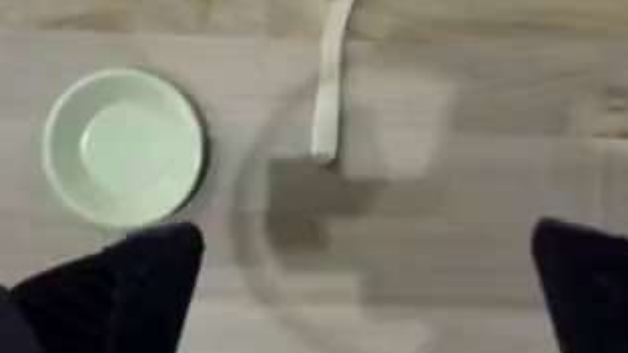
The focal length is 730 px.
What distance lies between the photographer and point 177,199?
14.74 inches

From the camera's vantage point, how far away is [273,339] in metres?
0.39

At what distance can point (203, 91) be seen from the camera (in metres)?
0.38

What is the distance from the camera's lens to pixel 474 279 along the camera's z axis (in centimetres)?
37.8

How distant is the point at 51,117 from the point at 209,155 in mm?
80

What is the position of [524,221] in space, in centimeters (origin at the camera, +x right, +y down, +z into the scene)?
(10.9, 2.3, 37.4)

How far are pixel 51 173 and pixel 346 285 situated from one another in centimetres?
15.9

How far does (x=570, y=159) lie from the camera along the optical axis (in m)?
0.37

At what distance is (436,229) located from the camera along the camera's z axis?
0.38 m

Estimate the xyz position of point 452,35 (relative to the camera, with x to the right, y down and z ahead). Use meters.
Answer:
(0.070, -0.072, 0.370)

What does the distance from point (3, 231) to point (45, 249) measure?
0.02 metres

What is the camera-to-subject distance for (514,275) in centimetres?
37.6

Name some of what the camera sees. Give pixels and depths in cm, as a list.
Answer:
- spoon (330, 49): 37.1 cm
- yellow-green plate (127, 145): 38.0 cm

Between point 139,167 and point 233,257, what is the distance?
0.07 m

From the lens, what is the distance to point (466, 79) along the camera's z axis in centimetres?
37.1
